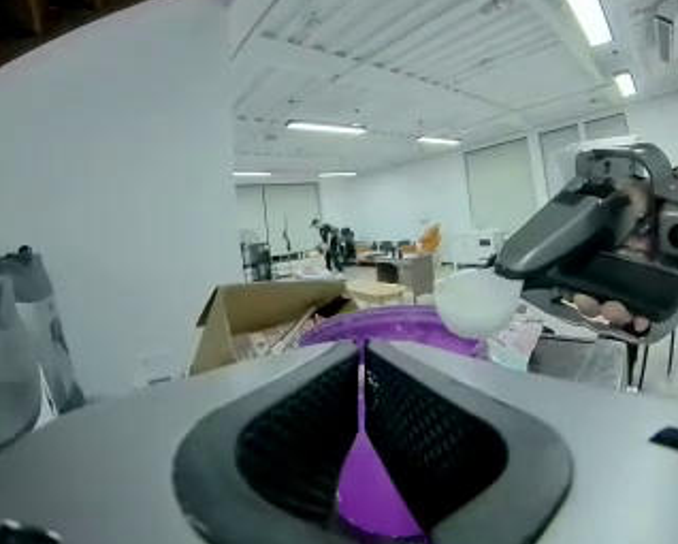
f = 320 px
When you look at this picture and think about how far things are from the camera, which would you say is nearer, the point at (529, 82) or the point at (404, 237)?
The point at (529, 82) is in front.
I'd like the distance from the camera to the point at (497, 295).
About 0.17 m.
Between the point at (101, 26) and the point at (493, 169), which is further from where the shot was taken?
Looks like the point at (493, 169).
